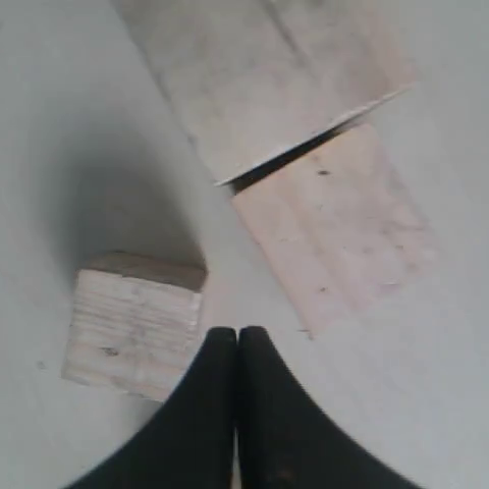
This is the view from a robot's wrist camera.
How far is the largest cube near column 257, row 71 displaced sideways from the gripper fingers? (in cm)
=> 1 cm right.
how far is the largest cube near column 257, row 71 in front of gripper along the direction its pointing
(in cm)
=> 7 cm.
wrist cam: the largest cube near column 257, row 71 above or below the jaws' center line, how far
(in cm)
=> 6 cm up.
